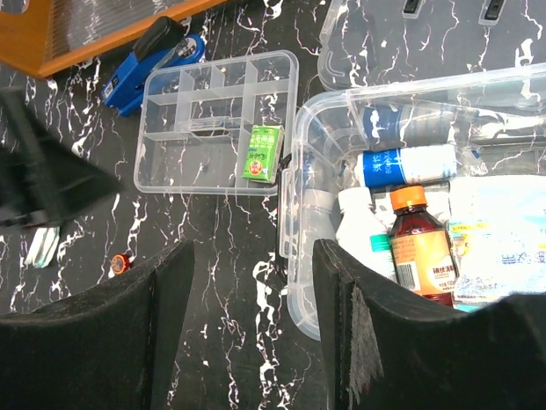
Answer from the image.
Estimate the camera's range to the surface at (307, 126). I need it in m. Return JSON. Answer: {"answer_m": 0.247}
How much distance separates the camera from the tray at (200, 124)? I need it in m. Return JSON. Answer: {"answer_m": 0.394}
How distant is the tray at (200, 124) from the surface at (535, 25)? I need it in m. Return JSON. Answer: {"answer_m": 0.330}
